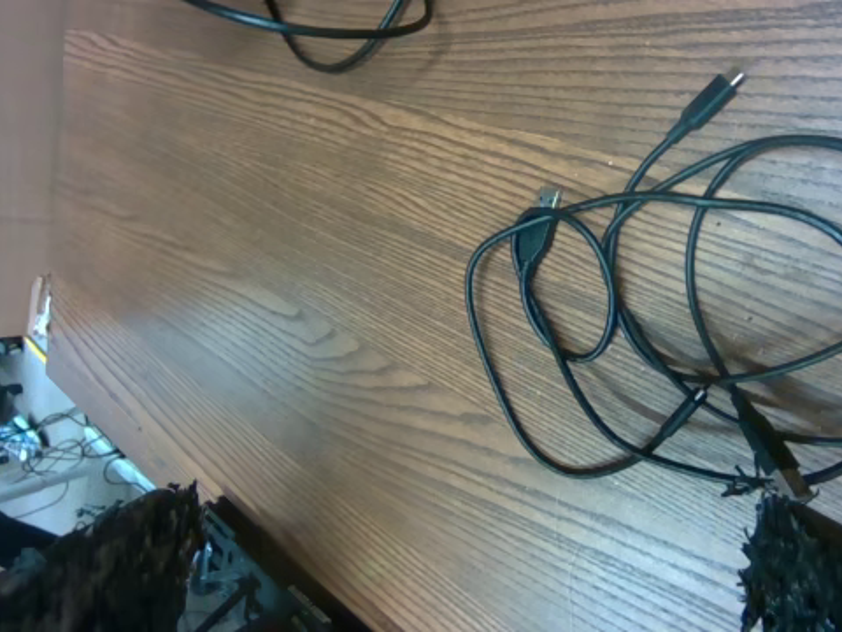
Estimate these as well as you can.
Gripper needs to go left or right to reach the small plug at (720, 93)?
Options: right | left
right
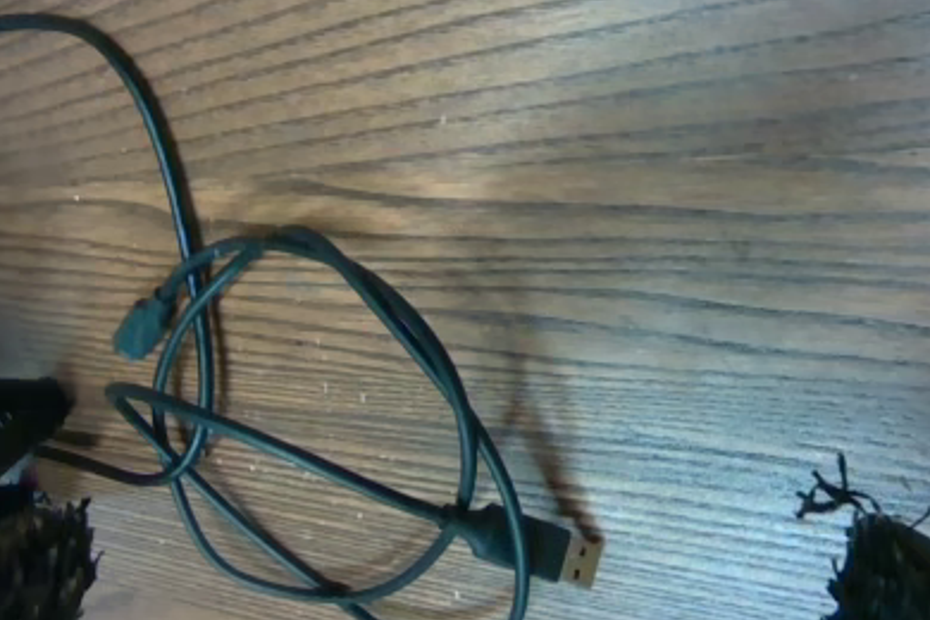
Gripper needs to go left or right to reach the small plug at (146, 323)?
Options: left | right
left
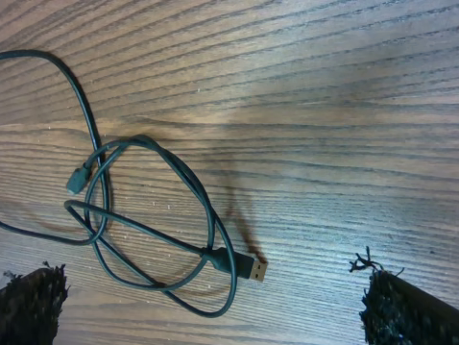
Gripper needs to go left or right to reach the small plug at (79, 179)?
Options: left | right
left
